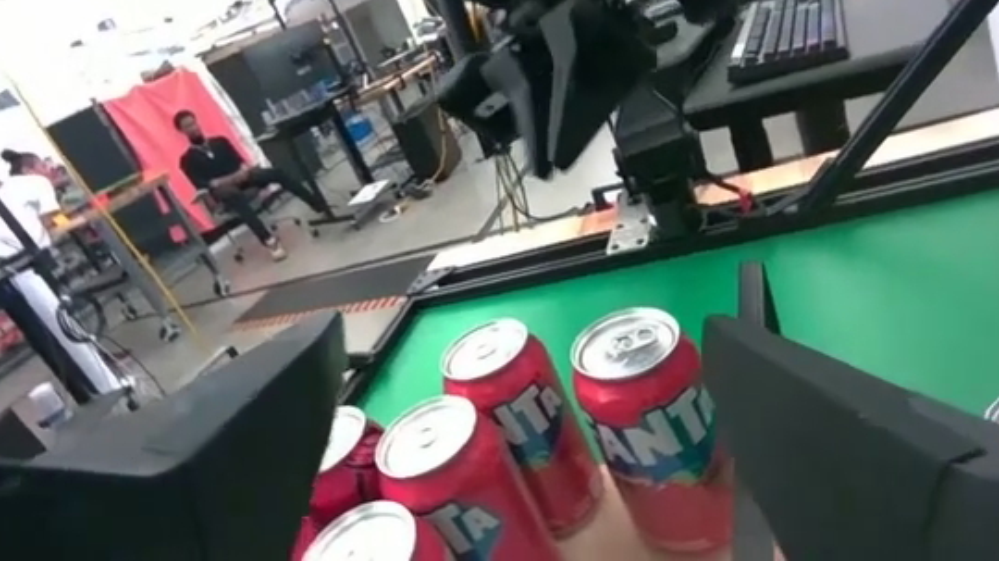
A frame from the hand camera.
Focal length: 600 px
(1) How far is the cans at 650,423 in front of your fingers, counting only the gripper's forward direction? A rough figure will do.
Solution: 13 cm
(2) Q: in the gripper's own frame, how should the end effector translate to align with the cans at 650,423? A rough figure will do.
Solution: right by 7 cm, down by 12 cm
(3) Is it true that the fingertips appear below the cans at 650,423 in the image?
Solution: no
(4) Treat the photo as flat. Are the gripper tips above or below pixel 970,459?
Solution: above
